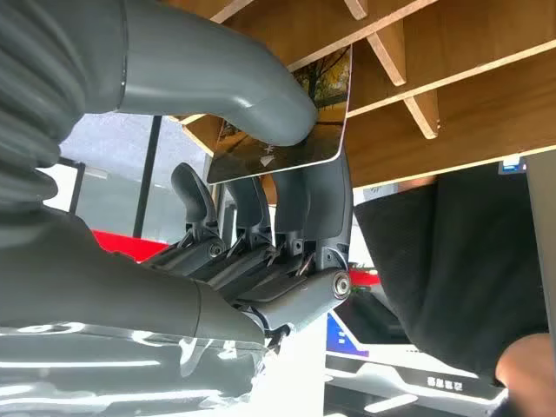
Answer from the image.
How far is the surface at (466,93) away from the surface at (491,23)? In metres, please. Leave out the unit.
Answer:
0.031
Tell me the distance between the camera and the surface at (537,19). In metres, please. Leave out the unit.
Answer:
0.095
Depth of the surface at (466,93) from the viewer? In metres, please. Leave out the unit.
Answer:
0.132
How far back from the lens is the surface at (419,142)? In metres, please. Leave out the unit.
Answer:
0.141
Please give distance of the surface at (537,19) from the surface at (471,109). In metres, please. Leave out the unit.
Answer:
0.038
